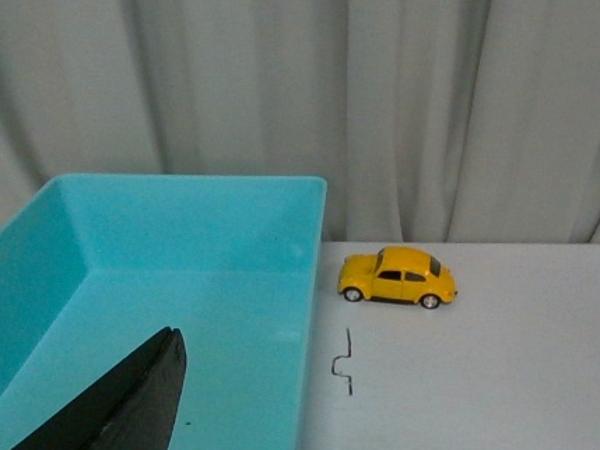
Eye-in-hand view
(1) Given the point at (540, 405) and the point at (120, 249), return the one closer to the camera.
a: the point at (120, 249) b: the point at (540, 405)
Solution: b
(2) What distance separates the white table at (533, 404) from the camera?
a: 40.4 centimetres b: 60.7 centimetres
Solution: a
(3) i need the depth for the point at (411, 39)
a: 21.6 centimetres b: 97.6 centimetres c: 207.2 centimetres d: 45.9 centimetres
Solution: d
(4) Tell me whether the point at (487, 10) is closer to the camera than the point at (120, 421).
a: Yes b: No
Solution: b
